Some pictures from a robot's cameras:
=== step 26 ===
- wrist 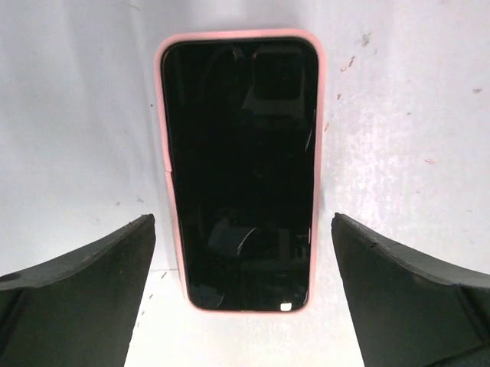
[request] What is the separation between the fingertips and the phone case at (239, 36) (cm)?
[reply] I estimate 8.5 centimeters.
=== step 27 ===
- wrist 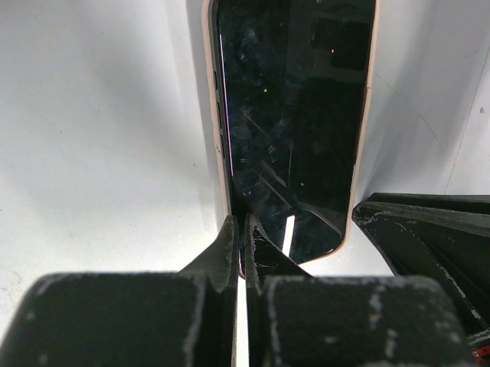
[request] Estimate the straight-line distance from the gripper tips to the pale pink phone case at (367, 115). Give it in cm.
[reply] I estimate 8.2 centimeters.
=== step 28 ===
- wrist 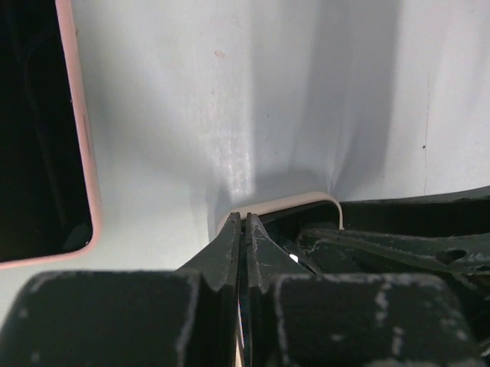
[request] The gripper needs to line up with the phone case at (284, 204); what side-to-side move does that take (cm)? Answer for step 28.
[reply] 2.4 centimeters to the right to line up with the phone case at (284, 204).
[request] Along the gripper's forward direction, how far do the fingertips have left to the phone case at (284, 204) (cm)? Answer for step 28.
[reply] 1.6 centimeters in the pointing direction.
